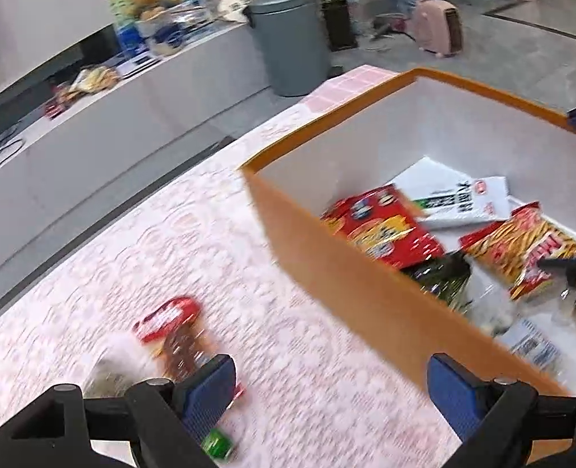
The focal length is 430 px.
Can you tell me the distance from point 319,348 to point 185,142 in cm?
135.1

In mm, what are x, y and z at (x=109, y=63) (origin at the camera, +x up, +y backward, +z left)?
(682, -1501, 721)

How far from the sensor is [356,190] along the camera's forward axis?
0.406 meters

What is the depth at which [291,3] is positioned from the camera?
4.250 ft

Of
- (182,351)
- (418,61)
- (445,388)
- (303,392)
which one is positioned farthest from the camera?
(418,61)

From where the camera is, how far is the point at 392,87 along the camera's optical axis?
369 millimetres

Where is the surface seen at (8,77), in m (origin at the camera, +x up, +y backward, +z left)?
(0.593, -1.263, 1.054)

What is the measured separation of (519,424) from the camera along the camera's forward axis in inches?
2.80

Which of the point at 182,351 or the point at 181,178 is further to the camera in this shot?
the point at 181,178

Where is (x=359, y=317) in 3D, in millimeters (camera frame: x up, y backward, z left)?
(-58, -287, -49)

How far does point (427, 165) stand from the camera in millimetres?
439

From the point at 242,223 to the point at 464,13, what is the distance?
210.4cm

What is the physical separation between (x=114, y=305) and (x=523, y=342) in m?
0.380

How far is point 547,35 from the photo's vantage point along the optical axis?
61.59 inches

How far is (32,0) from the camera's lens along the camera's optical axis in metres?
1.170

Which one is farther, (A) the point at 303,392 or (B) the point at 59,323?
(B) the point at 59,323

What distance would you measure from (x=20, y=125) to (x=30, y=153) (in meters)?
0.340

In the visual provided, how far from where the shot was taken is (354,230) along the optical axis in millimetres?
354

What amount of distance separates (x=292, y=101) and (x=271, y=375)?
1.389m

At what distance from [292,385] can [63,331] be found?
27.1cm

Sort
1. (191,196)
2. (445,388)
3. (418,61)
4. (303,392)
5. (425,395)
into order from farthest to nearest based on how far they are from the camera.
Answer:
1. (418,61)
2. (191,196)
3. (303,392)
4. (425,395)
5. (445,388)

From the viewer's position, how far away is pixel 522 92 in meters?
1.245
